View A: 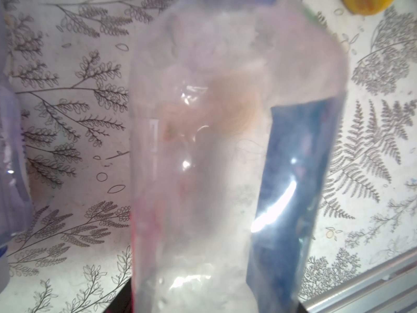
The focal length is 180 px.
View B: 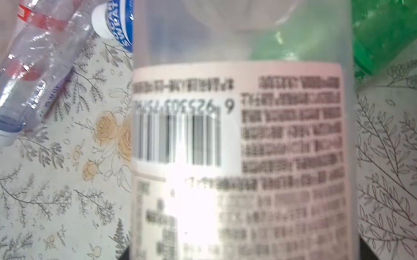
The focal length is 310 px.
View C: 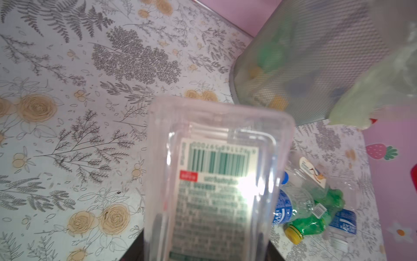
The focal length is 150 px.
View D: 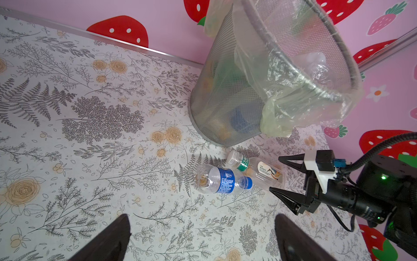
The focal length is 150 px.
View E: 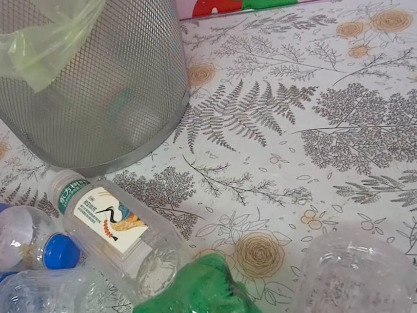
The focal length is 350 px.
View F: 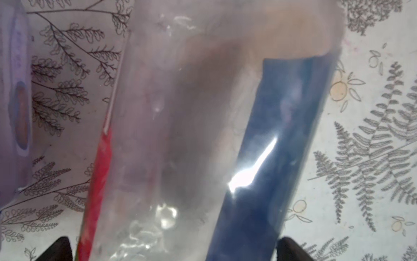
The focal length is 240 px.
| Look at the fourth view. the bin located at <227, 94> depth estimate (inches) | 11 |
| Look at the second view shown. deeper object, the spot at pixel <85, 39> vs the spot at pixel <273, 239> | spot at pixel <85, 39> |
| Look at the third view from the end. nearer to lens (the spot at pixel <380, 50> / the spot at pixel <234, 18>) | spot at pixel <234, 18> |
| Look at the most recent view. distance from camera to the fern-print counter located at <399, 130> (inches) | 6 |
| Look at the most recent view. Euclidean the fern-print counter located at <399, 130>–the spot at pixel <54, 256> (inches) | 7 |
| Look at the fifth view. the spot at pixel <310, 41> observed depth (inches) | 17 |
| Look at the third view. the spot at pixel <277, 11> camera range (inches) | 10 |
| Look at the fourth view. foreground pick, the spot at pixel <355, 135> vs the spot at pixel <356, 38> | spot at pixel <356, 38> |
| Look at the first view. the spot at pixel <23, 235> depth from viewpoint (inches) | 4 |
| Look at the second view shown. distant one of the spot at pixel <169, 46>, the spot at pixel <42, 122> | spot at pixel <42, 122> |
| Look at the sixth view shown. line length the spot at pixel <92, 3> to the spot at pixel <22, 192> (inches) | 4 |
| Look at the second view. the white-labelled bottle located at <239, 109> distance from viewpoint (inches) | 2 |
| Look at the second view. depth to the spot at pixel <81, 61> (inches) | 14 |
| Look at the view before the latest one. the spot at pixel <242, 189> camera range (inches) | 13 |
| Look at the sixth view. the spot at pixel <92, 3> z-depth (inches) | 4 |
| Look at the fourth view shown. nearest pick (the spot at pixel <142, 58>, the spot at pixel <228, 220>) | spot at pixel <228, 220> |
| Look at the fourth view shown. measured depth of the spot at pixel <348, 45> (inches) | 23 |
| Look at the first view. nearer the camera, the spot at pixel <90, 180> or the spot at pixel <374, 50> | spot at pixel <90, 180> |
